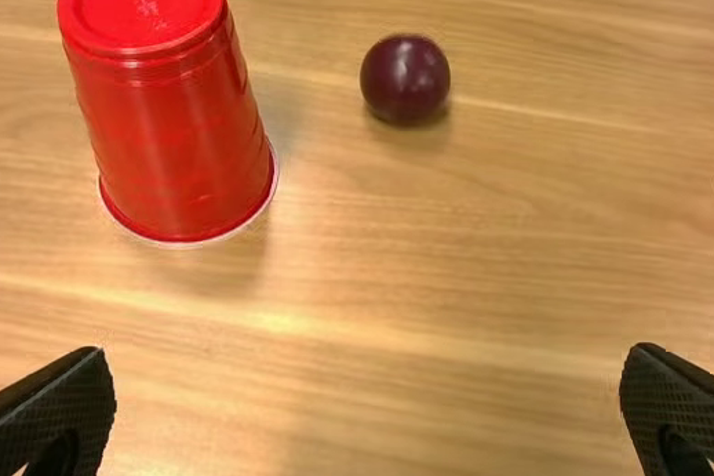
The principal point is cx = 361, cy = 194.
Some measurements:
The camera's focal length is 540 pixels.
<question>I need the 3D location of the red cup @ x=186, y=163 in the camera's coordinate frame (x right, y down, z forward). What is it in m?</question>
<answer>-0.077, -0.014, 0.236</answer>
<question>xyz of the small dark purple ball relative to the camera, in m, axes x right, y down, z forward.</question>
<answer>0.024, -0.069, 0.303</answer>
